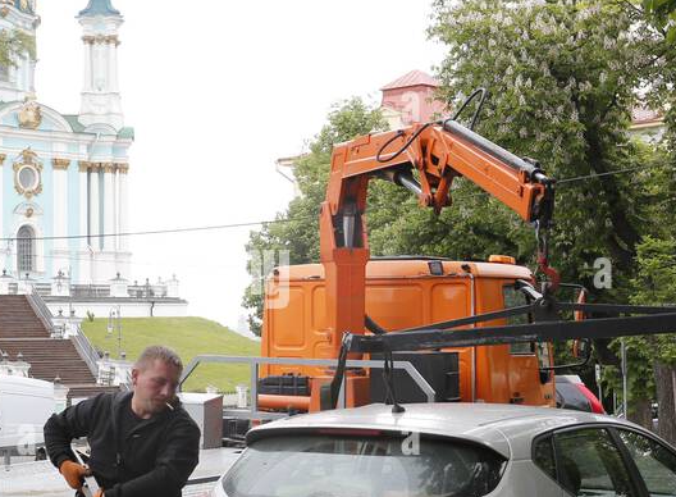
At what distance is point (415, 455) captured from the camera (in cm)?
592

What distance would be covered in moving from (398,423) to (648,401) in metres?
24.7

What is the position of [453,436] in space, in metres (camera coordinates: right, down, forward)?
(0.49, 0.80, 5.89)

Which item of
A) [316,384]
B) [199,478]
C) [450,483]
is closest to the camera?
[450,483]

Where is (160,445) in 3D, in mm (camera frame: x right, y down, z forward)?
(-765, 849, 5895)

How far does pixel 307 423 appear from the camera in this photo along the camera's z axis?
628 centimetres

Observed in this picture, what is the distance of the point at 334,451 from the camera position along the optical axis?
6.09 meters

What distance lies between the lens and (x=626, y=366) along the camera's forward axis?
27439 mm

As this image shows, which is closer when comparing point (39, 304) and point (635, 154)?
point (635, 154)

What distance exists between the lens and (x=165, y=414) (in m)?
5.97

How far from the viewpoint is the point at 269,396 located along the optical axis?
14.9m

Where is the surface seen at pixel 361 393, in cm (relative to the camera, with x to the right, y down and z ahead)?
(23, 144, 1372)

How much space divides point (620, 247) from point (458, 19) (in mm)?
5825

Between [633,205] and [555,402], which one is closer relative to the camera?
[555,402]

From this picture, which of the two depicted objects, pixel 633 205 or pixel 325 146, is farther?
pixel 325 146

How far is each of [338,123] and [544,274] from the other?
43149 millimetres

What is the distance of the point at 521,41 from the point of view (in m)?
28.0

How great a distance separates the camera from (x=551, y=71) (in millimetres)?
28329

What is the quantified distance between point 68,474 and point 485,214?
82.8 feet

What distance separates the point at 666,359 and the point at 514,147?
5773 mm

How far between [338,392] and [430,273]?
22.3 ft

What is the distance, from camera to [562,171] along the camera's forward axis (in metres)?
28.4

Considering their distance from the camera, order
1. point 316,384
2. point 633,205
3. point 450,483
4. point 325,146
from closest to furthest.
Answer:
point 450,483 < point 316,384 < point 633,205 < point 325,146
